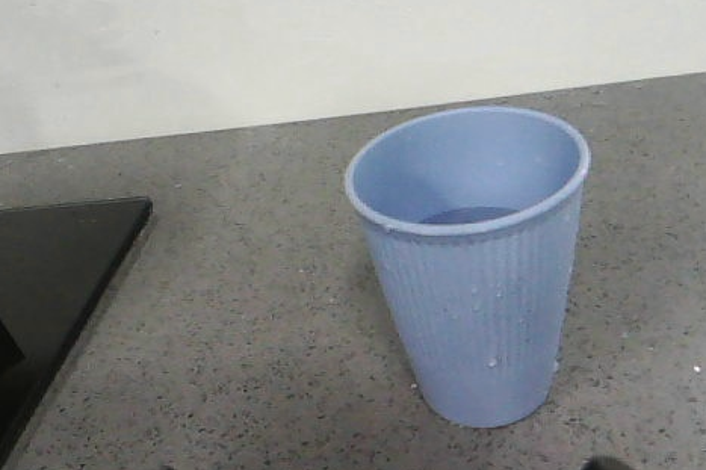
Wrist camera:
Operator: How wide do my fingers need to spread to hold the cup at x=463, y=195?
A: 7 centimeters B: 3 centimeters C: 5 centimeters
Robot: A
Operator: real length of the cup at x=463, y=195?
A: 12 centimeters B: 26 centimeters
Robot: A
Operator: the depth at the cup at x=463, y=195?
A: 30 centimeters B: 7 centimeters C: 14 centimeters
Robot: A
